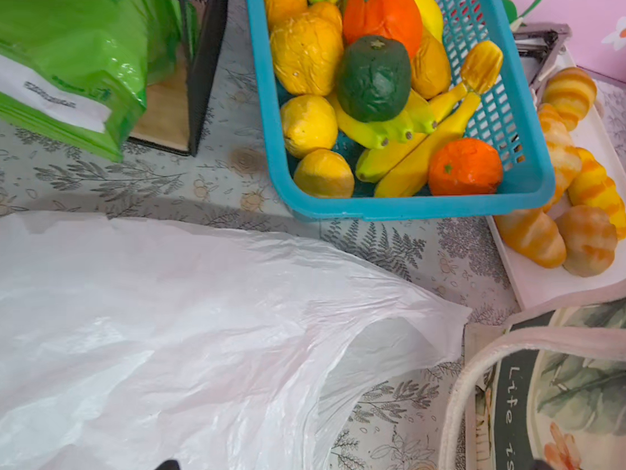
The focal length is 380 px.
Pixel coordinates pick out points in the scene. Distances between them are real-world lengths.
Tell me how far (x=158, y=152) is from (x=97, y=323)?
0.497 feet

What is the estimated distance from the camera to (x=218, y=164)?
1.215 feet

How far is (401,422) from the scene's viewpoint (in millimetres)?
328

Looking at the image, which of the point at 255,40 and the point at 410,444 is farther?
the point at 410,444

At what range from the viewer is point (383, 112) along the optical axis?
330 millimetres

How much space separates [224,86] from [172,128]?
76 millimetres

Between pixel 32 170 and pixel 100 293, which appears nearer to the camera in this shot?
pixel 100 293

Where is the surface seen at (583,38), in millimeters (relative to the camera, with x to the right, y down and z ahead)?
(424, -285, 563)

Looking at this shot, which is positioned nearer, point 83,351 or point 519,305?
point 83,351

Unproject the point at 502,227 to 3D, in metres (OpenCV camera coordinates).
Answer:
(0.218, -0.006, 0.407)

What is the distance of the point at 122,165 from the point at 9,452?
211mm

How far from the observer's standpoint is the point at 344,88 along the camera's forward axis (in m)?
0.329

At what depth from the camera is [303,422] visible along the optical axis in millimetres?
309

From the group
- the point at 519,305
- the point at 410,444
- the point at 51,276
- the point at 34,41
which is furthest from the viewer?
the point at 519,305

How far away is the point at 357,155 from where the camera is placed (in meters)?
0.385

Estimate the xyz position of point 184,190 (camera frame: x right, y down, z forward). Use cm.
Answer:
(-11.1, -3.5, 35.4)

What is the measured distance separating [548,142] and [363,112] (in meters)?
0.262

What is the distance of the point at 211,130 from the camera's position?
14.98 inches

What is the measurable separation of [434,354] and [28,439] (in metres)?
0.322

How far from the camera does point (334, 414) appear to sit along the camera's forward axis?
1.043ft

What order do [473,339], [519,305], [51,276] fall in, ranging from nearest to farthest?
[51,276] → [473,339] → [519,305]

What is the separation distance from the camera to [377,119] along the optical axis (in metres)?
0.340

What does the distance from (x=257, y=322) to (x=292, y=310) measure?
0.028 meters
